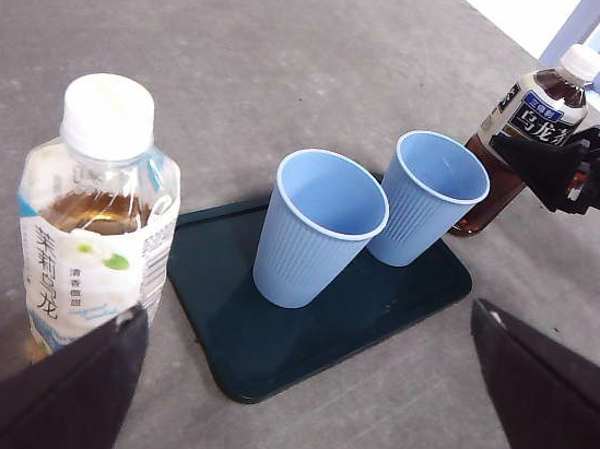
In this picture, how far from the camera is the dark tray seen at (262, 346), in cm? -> 36.6 cm
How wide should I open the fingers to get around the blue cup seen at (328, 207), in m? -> 0.075 m
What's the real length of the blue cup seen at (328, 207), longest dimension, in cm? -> 12.1 cm
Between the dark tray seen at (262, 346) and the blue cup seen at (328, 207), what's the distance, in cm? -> 11.7 cm
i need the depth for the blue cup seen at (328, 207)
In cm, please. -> 39.2 cm
